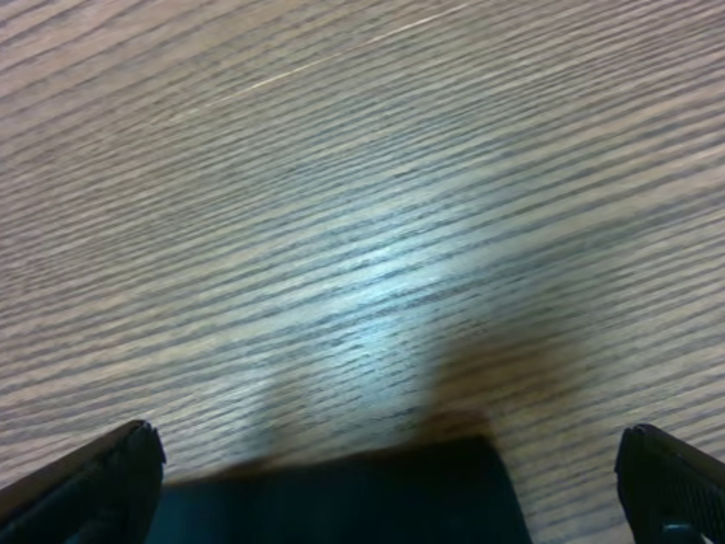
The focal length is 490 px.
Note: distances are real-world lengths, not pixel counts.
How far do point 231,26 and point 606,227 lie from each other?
0.475ft

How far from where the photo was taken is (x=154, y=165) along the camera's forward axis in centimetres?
17.3

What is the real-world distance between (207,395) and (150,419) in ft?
0.068

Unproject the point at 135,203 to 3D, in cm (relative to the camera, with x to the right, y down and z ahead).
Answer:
(-7.8, -2.4, 17.2)

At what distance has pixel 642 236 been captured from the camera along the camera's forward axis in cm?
14.4

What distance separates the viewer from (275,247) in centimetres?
16.2

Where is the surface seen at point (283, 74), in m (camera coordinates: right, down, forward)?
(-0.027, -0.068, 0.170)

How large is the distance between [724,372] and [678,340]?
1.5 centimetres

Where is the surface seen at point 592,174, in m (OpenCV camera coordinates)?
(0.072, -0.030, 0.148)

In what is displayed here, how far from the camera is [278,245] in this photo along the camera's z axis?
16.2 centimetres

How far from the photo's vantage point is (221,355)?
6.29 inches

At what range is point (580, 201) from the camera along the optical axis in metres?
0.148

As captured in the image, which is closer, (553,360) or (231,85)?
(553,360)

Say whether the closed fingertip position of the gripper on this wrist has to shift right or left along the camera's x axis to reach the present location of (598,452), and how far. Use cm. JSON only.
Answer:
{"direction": "right", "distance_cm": 6.3}

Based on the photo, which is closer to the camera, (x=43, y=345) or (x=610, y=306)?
(x=610, y=306)

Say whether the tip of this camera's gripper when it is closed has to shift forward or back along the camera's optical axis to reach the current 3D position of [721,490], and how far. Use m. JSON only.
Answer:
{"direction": "back", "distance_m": 0.031}

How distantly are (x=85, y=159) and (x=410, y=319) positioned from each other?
0.128 metres

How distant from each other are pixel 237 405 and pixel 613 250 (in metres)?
0.126

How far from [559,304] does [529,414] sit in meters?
0.034

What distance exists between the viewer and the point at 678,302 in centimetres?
13.9

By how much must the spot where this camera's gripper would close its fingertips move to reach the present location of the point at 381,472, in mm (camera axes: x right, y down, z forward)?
(1, 26, 52)

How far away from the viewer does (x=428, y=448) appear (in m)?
0.146

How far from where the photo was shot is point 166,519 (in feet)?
0.509

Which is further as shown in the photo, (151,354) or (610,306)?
(151,354)

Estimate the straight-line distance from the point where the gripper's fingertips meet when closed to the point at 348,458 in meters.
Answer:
0.059
